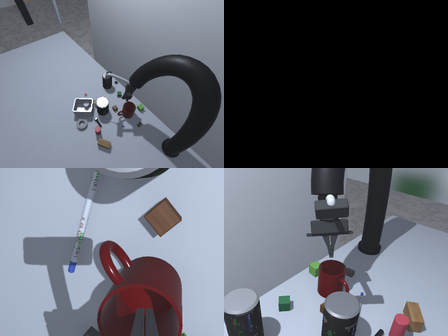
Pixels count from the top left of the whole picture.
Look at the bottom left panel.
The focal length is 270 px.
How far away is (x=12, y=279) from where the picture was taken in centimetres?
34.3

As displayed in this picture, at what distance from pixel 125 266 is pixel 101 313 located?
0.062m

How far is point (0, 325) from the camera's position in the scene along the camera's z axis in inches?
14.49

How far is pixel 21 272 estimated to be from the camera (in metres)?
0.337

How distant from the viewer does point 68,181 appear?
29.1 centimetres

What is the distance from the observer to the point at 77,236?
0.982ft

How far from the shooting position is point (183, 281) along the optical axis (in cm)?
29.0

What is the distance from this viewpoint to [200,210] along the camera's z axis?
26.6cm

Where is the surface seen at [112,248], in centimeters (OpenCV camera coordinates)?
(0.1, -0.3, 26.0)

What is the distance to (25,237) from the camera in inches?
12.68

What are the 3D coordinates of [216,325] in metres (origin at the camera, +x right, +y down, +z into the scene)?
(0.121, 0.085, 0.295)

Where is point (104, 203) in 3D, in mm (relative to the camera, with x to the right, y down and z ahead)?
(-7, -51, 288)

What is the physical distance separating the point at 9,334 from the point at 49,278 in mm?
109

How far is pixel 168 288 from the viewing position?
22.8cm
